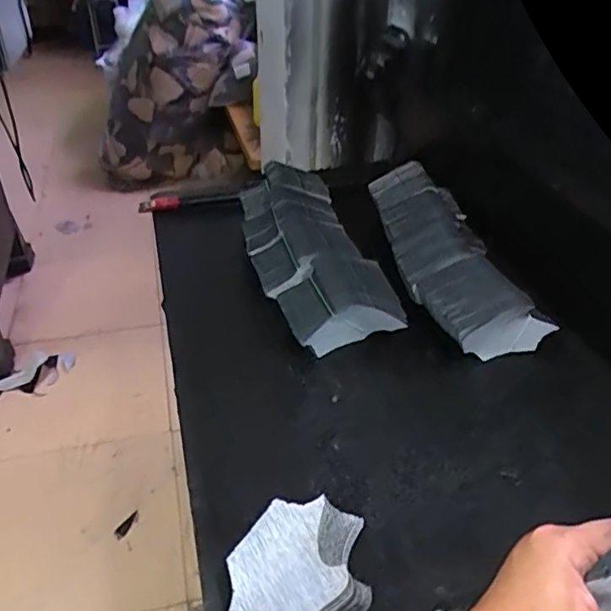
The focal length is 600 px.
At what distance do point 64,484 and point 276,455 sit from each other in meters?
1.049

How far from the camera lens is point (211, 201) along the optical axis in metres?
1.100

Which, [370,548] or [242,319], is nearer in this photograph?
[370,548]

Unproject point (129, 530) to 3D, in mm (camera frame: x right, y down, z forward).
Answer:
(-418, 534, 1420)

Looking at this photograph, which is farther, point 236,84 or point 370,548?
point 236,84

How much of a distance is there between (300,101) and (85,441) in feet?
3.502

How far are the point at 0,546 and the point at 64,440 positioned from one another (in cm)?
30.7

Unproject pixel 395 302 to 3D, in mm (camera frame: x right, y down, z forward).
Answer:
(117, -4, 779)

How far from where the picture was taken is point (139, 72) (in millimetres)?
2147

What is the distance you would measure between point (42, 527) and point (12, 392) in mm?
530

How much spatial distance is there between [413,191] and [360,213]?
38.2cm

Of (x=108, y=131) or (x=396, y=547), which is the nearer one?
(x=396, y=547)

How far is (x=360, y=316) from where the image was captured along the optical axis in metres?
0.788

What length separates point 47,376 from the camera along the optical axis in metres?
1.828

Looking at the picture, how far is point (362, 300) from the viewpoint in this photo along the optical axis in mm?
778

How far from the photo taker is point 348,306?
76.8 centimetres

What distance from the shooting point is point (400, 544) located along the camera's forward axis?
586 mm

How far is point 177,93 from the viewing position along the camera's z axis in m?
2.414

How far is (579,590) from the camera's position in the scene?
29.0 cm

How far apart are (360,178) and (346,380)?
684 millimetres

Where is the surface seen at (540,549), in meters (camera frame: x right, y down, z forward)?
(0.119, 0.123, 0.302)

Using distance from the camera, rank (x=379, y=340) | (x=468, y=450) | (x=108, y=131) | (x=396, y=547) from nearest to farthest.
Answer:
(x=396, y=547), (x=468, y=450), (x=379, y=340), (x=108, y=131)

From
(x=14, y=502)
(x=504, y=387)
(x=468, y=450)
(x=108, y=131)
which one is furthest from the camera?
(x=108, y=131)
